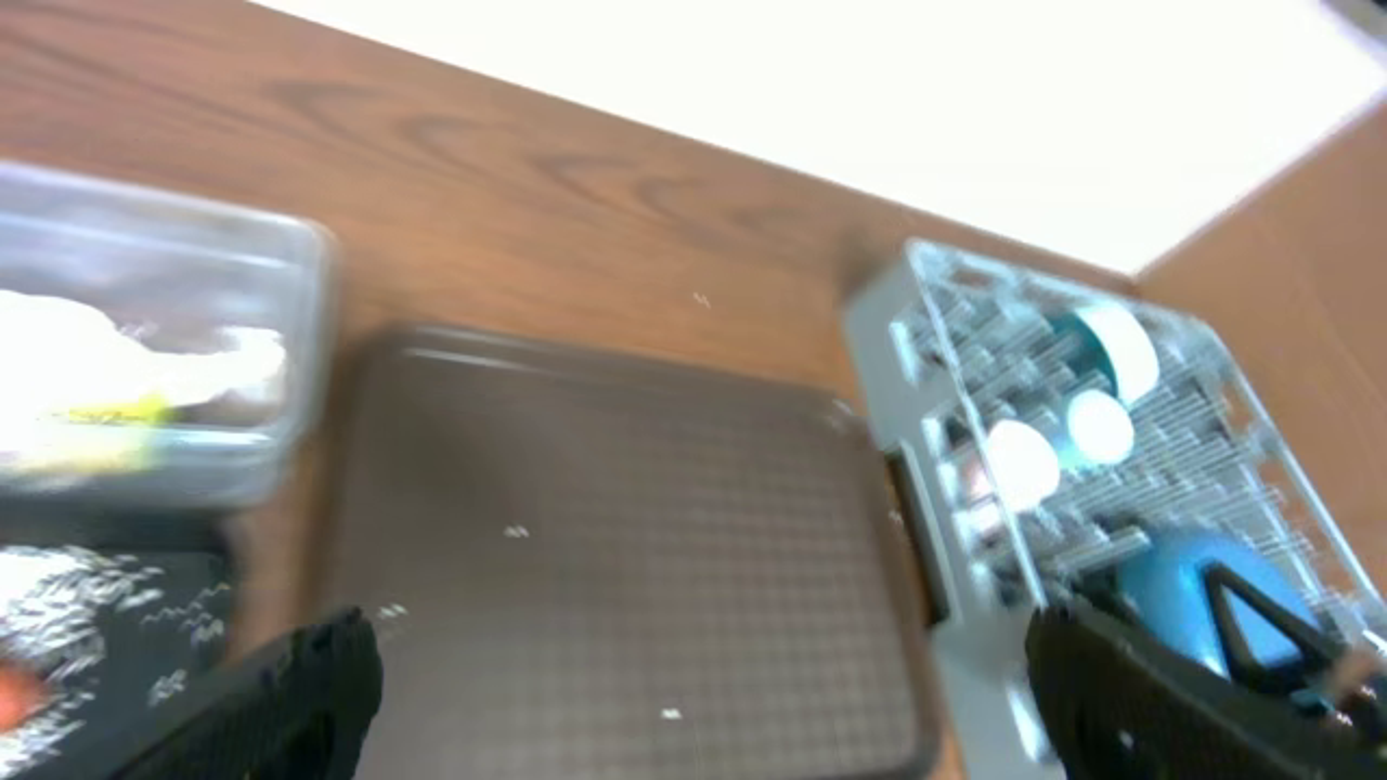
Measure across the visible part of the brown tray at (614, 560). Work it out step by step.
Actual span ≈ 39.3 cm
Edges: (334, 553), (896, 553)
Span in the image = 896 - 334 = 562 px
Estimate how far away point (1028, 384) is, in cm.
67.9
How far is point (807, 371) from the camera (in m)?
0.622
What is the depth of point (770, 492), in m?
0.535
